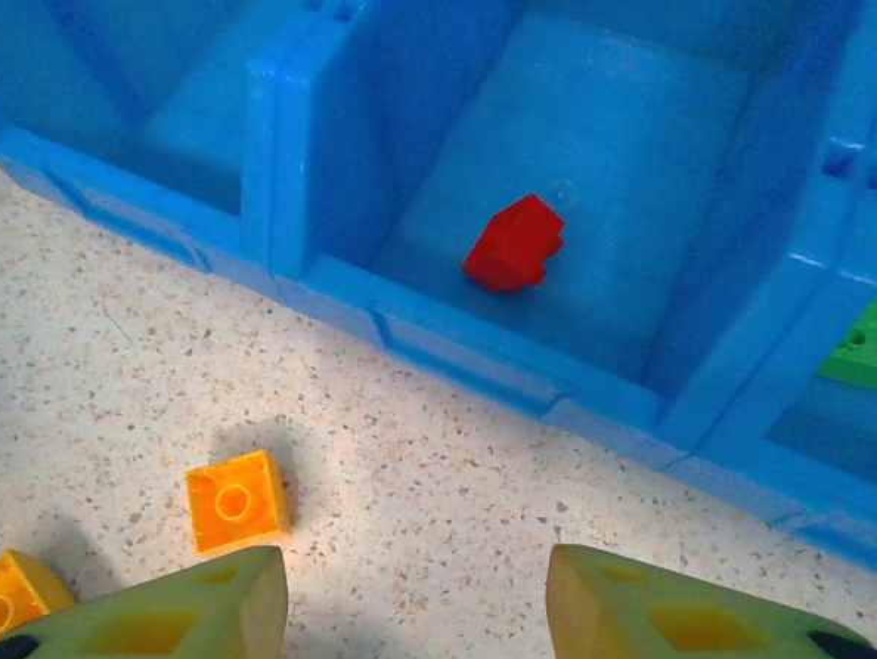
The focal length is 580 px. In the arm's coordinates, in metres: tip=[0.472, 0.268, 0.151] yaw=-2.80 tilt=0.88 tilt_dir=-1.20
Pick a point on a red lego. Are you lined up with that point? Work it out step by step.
Red lego: at (516, 244)
Spot straight below the gripper: (429, 599)
Offset right in the image ≈ 0.038 m
Offset up in the image ≈ 0.129 m
Image right, in the arm's axes = (cos(yaw), sin(yaw)) = (cos(-2.80), sin(-2.80)) = (-0.942, -0.335)
Image up, in the arm's axes = (-sin(yaw), cos(yaw)) = (0.335, -0.942)
Move = offset right · image right + offset up · image up = 0.038 · (-0.942, -0.335) + 0.129 · (0.335, -0.942) = (0.007, -0.134) m
Goal = tip + move = (0.472, 0.268) + (0.007, -0.134) = (0.479, 0.134) m
Length of the move = √(0.007² + (-0.134)²) = 0.134 m
Lined up (within 0.02 m)? 0.134 ≥ 0.02, so no
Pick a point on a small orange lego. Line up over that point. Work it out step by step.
Small orange lego: at (238, 501)
Spot straight below the gripper: (429, 599)
Offset right in the image ≈ -0.070 m
Offset up in the image ≈ 0.033 m
Image right, in the arm's axes = (cos(yaw), sin(yaw)) = (cos(-2.80), sin(-2.80)) = (-0.942, -0.335)
Image up, in the arm's axes = (-sin(yaw), cos(yaw)) = (0.335, -0.942)
Move = offset right · image right + offset up · image up = -0.070 · (-0.942, -0.335) + 0.033 · (0.335, -0.942) = (0.077, -0.008) m
Goal = tip + move = (0.472, 0.268) + (0.077, -0.008) = (0.549, 0.260) m
Length of the move = √(0.077² + (-0.008)²) = 0.077 m
Lined up already (within 0.02 m)? 0.077 ≥ 0.02, so no
